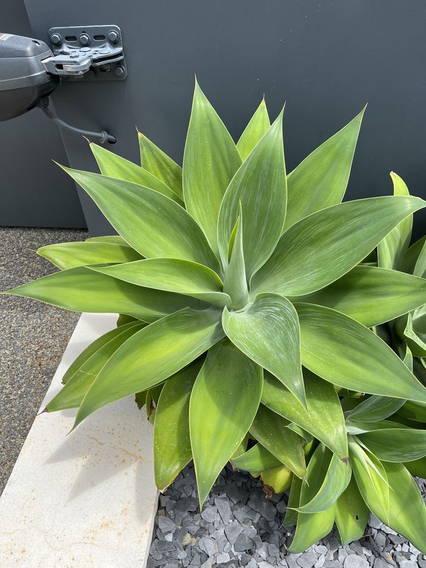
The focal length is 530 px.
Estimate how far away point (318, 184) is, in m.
0.914
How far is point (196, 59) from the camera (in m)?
1.130
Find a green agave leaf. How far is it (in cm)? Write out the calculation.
Position in the image: (207, 166)
Opposite edges: (195, 81), (216, 253)
Span in pixels = sqrt((216 - 195)^2 + (253 - 81)^2) = 173 px
Physical span ≈ 30.0 cm
Depth = focal length * physical span / span in pixels = 530 * 30.0 / 173 = 91.9 cm
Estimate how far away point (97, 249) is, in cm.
94.6
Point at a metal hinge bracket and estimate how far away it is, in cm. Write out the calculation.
Position in the image: (86, 53)
Opposite edges: (44, 59), (124, 55)
Span in pixels = sqrt((124 - 44)^2 + (59 - 55)^2) = 80 px
Physical span ≈ 16.6 cm
Depth = focal length * physical span / span in pixels = 530 * 16.6 / 80 = 110.0 cm
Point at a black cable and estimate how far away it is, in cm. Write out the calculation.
Position in the image: (73, 129)
Opposite edges: (37, 105), (115, 143)
Span in pixels = sqrt((115 - 37)^2 + (143 - 105)^2) = 87 px
Physical span ≈ 19.3 cm
Depth = focal length * physical span / span in pixels = 530 * 19.3 / 87 = 117.6 cm
